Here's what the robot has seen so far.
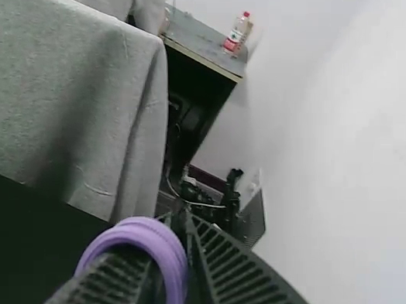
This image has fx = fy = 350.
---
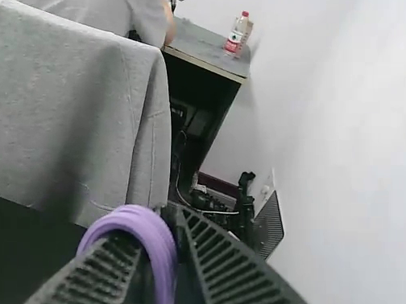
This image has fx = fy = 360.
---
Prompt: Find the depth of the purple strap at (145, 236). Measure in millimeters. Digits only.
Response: 109

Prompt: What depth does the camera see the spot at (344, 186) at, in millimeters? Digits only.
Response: 1030

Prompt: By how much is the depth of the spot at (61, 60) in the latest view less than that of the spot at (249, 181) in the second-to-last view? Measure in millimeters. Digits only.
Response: 1112

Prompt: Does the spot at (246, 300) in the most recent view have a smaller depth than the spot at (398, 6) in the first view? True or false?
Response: True

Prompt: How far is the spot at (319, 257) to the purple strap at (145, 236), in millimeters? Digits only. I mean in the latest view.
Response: 1011

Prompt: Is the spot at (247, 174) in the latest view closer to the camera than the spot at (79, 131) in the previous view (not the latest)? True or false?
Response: False

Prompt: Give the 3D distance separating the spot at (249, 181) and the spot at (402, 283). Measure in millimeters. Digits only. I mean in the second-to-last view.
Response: 1083

